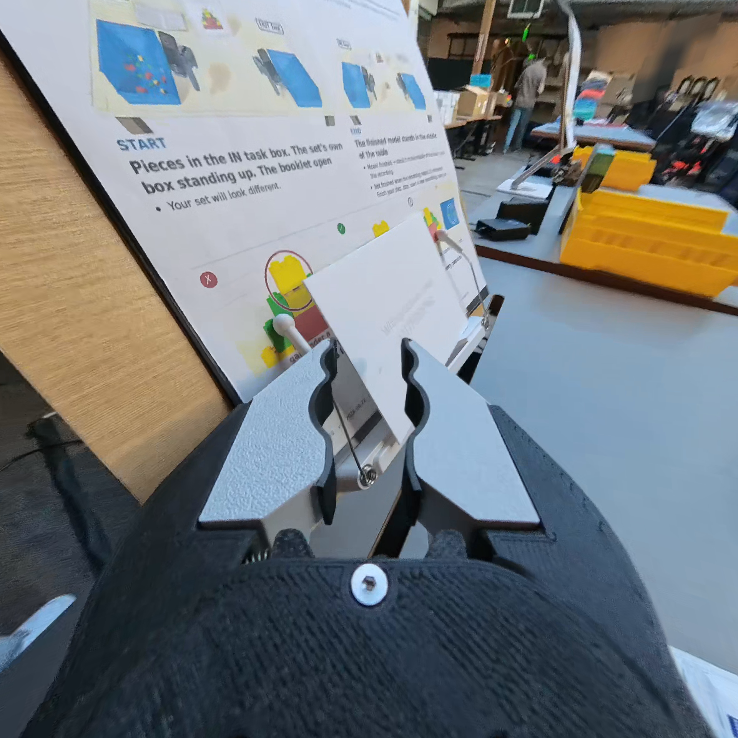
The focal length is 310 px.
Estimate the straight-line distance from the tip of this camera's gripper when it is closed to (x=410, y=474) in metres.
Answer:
0.09

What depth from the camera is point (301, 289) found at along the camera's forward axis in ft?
0.52

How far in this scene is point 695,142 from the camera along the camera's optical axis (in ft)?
14.03

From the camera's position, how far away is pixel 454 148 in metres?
4.60

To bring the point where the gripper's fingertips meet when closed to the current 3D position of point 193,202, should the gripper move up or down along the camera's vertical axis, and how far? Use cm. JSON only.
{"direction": "up", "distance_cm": 5.0}

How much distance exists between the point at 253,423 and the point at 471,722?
71 millimetres

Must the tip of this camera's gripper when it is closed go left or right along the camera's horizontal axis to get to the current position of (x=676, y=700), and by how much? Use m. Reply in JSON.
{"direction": "right", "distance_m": 0.042}

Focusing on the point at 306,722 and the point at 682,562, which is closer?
the point at 306,722

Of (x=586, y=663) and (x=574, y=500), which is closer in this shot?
(x=586, y=663)

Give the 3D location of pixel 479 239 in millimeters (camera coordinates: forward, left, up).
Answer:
(702, -251, 293)

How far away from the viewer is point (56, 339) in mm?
95

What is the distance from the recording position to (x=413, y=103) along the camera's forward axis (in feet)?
0.78

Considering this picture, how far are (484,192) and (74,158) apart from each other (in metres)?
4.70

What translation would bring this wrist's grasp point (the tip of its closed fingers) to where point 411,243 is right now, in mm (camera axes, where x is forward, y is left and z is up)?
(62, -29, 72)

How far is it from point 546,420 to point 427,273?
0.22 metres

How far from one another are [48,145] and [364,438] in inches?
6.47

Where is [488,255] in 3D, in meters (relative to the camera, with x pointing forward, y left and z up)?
(0.674, -0.260, 0.246)

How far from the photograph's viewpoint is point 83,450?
1087mm

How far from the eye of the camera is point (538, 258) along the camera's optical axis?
0.64m

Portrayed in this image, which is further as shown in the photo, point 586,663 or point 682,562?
point 682,562

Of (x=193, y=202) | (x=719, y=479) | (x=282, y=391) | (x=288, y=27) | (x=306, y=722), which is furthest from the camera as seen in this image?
(x=719, y=479)

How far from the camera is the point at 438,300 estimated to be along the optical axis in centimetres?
23.2

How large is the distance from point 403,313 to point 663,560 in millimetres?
275

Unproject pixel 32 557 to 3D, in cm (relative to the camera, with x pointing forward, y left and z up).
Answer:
(84.5, 92.0, -51.5)

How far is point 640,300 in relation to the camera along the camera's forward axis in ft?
1.81

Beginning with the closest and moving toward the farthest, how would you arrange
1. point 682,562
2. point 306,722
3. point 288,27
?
point 306,722 < point 288,27 < point 682,562

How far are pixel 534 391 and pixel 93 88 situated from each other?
15.98 inches
